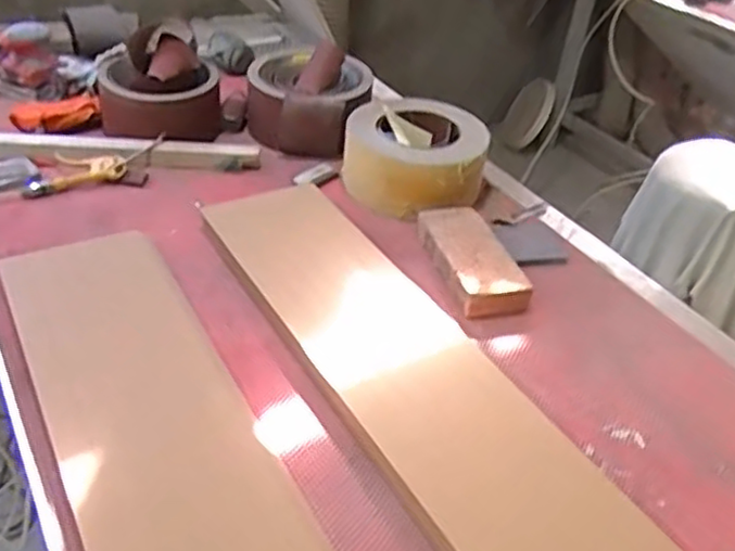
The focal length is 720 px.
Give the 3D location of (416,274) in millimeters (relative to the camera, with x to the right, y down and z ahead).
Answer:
(76, -1, 1128)

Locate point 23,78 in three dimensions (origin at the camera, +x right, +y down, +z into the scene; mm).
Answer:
(-683, -391, 1423)

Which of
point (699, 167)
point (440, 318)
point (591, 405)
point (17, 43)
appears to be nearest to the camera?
point (591, 405)

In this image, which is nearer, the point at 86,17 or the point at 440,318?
the point at 440,318

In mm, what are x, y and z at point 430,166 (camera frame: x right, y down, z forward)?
(104, -181, 1205)

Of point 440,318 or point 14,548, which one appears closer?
point 440,318

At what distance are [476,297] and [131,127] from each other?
28.22 inches

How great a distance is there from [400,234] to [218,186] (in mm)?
354

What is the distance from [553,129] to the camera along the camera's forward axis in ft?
9.355

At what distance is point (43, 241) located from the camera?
1070mm

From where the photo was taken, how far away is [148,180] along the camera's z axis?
1.255 meters

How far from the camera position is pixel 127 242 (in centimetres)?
108.6

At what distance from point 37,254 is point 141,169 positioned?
0.284 meters

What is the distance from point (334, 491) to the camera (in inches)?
32.26

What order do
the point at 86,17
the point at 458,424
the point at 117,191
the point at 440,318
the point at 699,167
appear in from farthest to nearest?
the point at 699,167
the point at 86,17
the point at 117,191
the point at 440,318
the point at 458,424

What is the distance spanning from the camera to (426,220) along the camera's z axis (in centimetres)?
119.7

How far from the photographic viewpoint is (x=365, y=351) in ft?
3.083

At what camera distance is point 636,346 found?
3.415 ft

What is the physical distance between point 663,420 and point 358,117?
70.8 centimetres

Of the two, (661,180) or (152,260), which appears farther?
(661,180)

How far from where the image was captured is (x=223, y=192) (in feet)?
4.278

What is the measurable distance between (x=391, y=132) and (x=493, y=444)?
65.7cm

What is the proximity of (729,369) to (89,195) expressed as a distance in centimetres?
101.3
